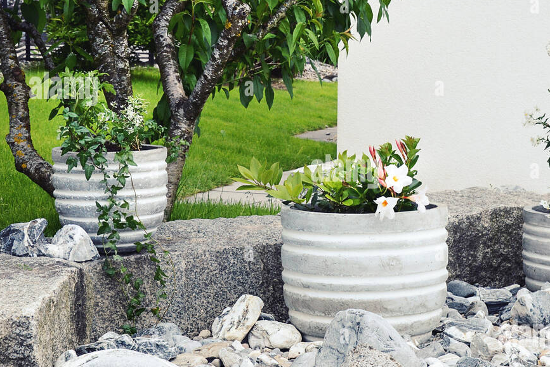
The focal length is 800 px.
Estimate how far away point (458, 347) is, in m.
2.881
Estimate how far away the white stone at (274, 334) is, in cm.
306.1
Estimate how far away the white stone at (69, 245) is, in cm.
297.7
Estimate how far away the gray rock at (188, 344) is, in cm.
294.7
